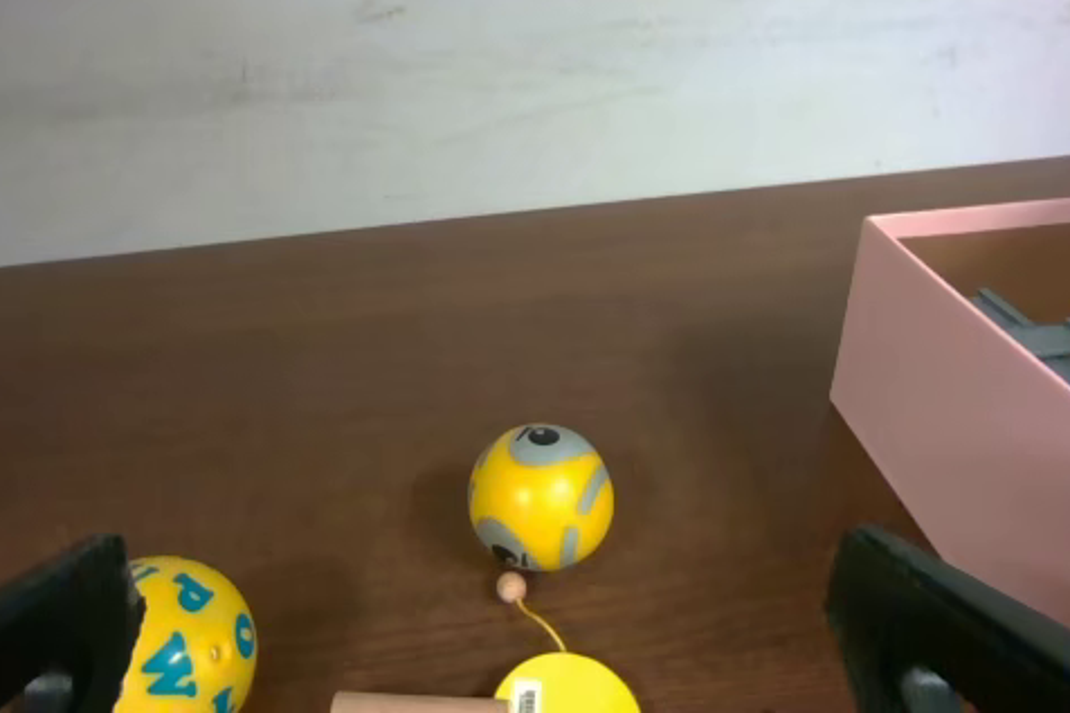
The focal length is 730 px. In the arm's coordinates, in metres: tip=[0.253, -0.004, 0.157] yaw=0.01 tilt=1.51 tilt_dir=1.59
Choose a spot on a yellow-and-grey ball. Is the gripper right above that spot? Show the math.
Yellow-and-grey ball: at (540, 486)
Where the gripper would land: below the image
Gap right in the image ≈ 0.009 m
Gap up in the image ≈ 0.134 m
Image right, in the arm's axes = (cos(yaw), sin(yaw)) = (cos(0.01), sin(0.01)) = (1.000, 0.010)
Image up, in the arm's axes = (-sin(yaw), cos(yaw)) = (-0.010, 1.000)
Move = gap right × image right + gap up × image up = 0.009 × (1.000, 0.010) + 0.134 × (-0.010, 1.000) = (0.008, 0.134) m
New position = tip + move = (0.253, -0.004) + (0.008, 0.134) = (0.261, 0.130) m
Length of the move = √(0.008² + 0.134²) = 0.134 m
Lined up (within 0.02 m)? 0.134 ≥ 0.02, so no
